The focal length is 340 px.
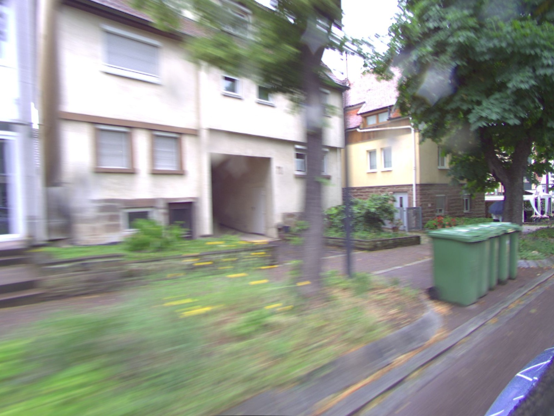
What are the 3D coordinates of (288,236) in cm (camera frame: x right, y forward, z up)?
(43, 1318, -105)

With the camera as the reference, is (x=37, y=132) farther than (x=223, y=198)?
No

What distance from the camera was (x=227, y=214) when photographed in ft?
54.6

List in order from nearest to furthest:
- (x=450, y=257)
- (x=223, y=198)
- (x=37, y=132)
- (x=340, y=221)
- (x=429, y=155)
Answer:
(x=450, y=257) → (x=37, y=132) → (x=340, y=221) → (x=223, y=198) → (x=429, y=155)

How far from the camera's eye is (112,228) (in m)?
8.90

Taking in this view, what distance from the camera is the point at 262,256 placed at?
7.91 meters

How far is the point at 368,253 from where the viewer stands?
10.5 m

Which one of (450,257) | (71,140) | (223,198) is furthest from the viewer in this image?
(223,198)

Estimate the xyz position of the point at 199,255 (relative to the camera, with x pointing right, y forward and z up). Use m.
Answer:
(-1.54, 6.75, -0.91)

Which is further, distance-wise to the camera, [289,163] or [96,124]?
[289,163]

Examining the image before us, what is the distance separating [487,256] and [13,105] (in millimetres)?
9698

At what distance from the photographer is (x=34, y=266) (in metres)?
7.29

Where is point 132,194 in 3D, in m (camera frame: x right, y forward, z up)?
(-4.04, 9.33, 0.37)

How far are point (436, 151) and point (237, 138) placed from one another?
13340 mm

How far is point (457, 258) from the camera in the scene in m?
5.31

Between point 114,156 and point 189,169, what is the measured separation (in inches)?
90.9

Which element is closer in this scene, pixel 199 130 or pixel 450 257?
pixel 450 257

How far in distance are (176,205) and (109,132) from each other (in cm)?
276

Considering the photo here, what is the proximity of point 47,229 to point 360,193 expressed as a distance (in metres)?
18.7

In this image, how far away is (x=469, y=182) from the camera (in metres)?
12.4

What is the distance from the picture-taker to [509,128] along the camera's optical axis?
35.4 ft

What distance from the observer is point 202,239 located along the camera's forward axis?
9172 millimetres

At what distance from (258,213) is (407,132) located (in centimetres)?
1070
